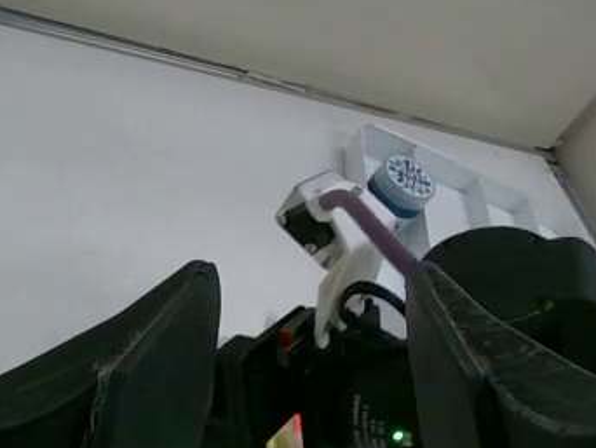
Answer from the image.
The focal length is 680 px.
Say the depth of pixel column 447, row 290.
[a] 4.7 inches [b] 3.3 inches
=> [a] 4.7 inches
Who's closer to the camera, pixel column 359, row 79 or pixel column 126, row 101?
[a] pixel column 359, row 79 [b] pixel column 126, row 101
=> [b] pixel column 126, row 101
closer to camera: pixel column 499, row 288 or pixel column 485, row 68?
[a] pixel column 499, row 288 [b] pixel column 485, row 68
=> [a] pixel column 499, row 288
Please tell me the depth of pixel column 155, row 332 as seen from the camera.
[a] 10.5 inches [b] 6.5 inches [c] 4.0 inches [d] 17.1 inches
=> [c] 4.0 inches
Please report the distance between the lens and pixel column 335, row 305.
[a] 32.0 inches [b] 12.3 inches [c] 19.9 inches
=> [b] 12.3 inches
If I drew a straight line from pixel column 359, row 79 to pixel column 499, row 288, how long would it be?
[a] 18.9 inches [b] 52.2 inches [c] 37.2 inches [d] 26.6 inches
=> [d] 26.6 inches
